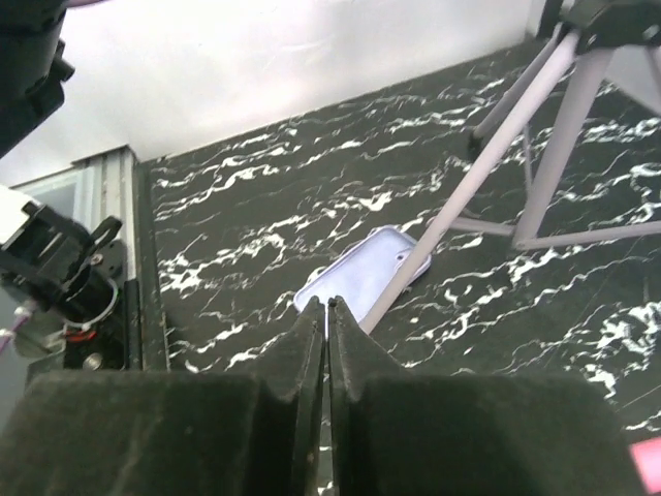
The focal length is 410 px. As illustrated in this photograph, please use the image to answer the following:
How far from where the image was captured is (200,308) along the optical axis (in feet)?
1.516

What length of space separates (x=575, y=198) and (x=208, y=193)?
0.480 metres

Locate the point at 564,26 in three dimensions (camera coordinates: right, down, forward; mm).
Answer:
(141, -136, 241)

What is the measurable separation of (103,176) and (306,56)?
37.8cm

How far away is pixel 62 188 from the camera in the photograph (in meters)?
0.639

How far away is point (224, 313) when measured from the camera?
0.454 m

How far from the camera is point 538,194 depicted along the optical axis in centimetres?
35.7

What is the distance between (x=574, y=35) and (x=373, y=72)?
0.512 m

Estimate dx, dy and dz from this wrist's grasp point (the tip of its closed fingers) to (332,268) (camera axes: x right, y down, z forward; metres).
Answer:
(0.003, -0.002, 0.314)

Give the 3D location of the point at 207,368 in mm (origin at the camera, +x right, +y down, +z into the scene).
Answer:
(-128, 120, 417)

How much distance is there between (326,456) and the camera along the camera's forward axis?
0.351 m

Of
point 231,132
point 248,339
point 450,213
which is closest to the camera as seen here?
point 450,213

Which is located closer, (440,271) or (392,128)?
(440,271)

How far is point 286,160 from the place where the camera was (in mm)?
598

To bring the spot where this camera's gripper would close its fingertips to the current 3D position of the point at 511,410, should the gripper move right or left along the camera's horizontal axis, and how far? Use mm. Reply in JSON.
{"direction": "right", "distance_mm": 16}

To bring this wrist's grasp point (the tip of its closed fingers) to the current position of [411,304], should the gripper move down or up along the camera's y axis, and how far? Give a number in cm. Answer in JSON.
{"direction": "down", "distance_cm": 3.5}

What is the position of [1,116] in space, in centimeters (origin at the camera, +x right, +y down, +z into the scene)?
(-16.2, -6.7, 19.6)

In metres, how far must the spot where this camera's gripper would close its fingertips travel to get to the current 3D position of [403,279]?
0.206

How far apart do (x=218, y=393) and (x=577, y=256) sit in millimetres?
485

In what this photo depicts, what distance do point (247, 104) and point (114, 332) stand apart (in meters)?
0.417

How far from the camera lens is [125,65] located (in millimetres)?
575

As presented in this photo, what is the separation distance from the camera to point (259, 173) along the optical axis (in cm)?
59.0

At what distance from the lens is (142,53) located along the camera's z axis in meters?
0.569

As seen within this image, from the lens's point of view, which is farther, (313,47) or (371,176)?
(313,47)

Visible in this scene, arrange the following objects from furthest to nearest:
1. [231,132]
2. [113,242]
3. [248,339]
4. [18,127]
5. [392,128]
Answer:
[231,132] → [392,128] → [113,242] → [248,339] → [18,127]

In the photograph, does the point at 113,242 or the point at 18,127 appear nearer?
the point at 18,127

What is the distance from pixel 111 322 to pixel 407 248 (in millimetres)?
349
